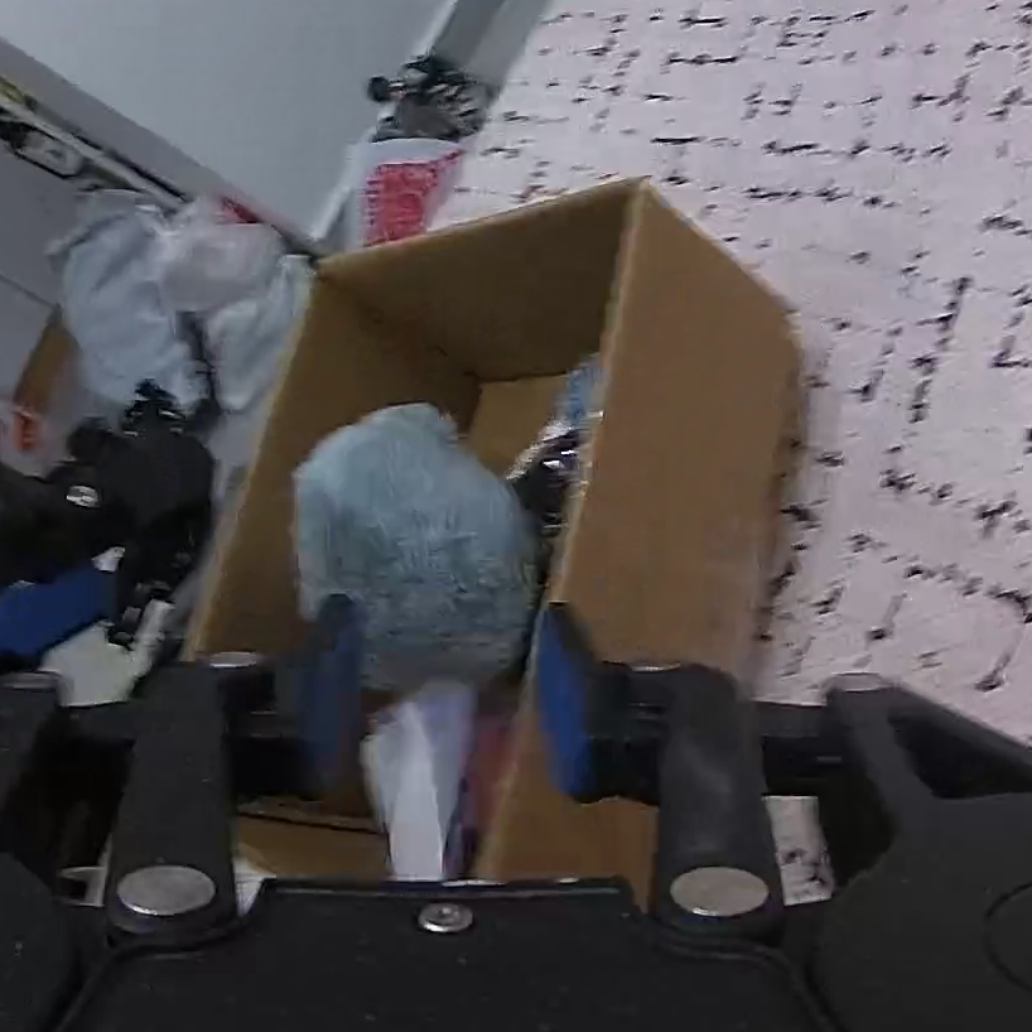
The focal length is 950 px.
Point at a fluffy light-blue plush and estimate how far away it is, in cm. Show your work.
Pixel: (400, 526)
Opposite edges: (298, 559), (534, 535)
Span in the image = sqrt((534 - 298)**2 + (559 - 535)**2) = 237 px
Real span ~ 7.2 cm
Depth = focal length * real span / span in the image = 950 * 7.2 / 237 = 28.9 cm
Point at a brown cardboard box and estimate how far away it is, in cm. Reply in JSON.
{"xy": [469, 321], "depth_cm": 34.3}
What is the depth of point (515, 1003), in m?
0.047
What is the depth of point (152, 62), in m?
1.226
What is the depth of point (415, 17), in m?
1.439
